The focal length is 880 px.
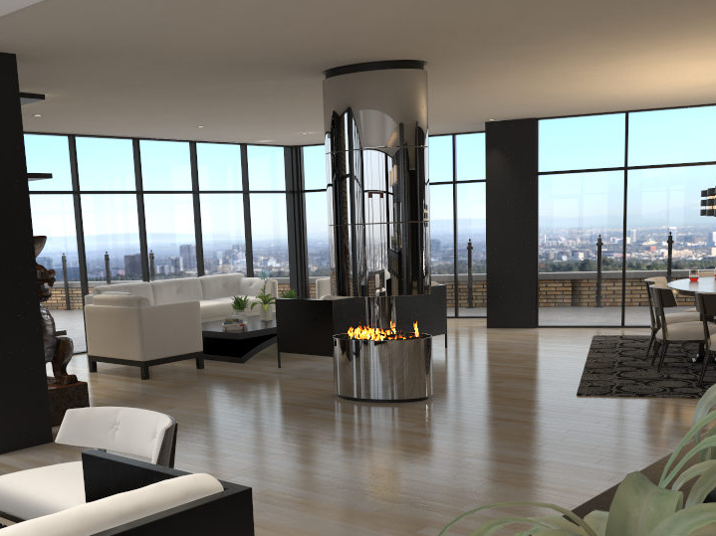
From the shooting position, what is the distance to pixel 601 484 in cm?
487

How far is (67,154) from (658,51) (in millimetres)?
7005

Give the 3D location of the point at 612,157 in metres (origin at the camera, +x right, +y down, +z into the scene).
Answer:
(3.23, -1.37, 11.66)

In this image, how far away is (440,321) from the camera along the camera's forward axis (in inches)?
405

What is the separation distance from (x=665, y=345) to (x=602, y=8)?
3.59 m

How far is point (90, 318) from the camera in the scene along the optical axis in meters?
9.38

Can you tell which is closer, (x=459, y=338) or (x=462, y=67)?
(x=462, y=67)

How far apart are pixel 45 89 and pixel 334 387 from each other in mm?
3625

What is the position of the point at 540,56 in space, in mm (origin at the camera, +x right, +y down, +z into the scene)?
(1433, -1657, 7332)

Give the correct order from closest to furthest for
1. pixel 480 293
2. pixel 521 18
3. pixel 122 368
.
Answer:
pixel 521 18, pixel 122 368, pixel 480 293

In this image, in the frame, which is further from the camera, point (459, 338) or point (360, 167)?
point (459, 338)

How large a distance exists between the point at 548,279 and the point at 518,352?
238 cm

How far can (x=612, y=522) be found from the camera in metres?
0.67

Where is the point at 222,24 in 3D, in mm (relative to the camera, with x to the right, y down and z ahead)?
(-839, -1488, 5604)

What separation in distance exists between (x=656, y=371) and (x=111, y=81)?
18.0 ft

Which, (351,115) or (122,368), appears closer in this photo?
(351,115)

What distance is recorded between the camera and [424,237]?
730 cm

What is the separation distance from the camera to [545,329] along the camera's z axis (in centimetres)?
1179

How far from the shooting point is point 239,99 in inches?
349

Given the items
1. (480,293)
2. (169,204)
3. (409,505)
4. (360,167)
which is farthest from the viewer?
(480,293)

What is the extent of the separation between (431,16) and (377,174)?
1.71 meters

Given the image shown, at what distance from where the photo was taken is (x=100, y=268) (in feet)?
37.2

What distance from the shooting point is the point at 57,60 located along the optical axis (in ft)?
21.0
